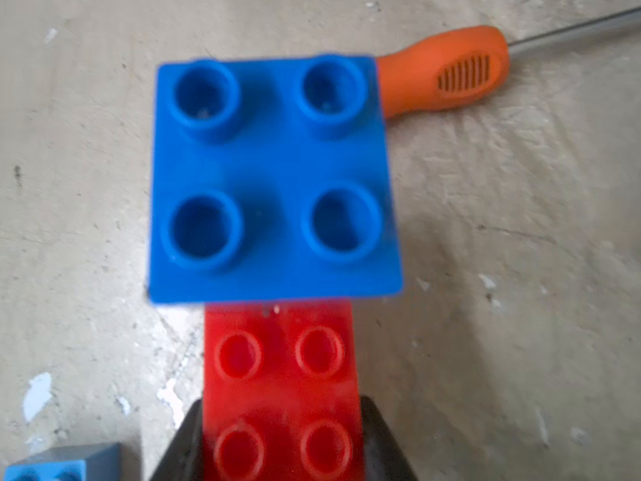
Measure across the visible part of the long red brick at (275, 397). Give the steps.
True size ≈ 3.0 cm
Edges: (202, 400), (357, 395)
Apparent size = √((357 - 202)² + (400 - 395)²) = 155 px
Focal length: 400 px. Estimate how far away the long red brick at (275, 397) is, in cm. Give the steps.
Depth = focal length · true size / apparent size = 400 · 3.0 / 155 = 7.7 cm
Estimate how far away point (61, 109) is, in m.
0.20
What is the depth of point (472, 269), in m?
0.13
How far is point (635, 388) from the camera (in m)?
0.12
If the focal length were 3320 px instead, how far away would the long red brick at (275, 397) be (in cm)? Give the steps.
Depth = focal length · true size / apparent size = 3320 · 3.0 / 155 = 64.3 cm
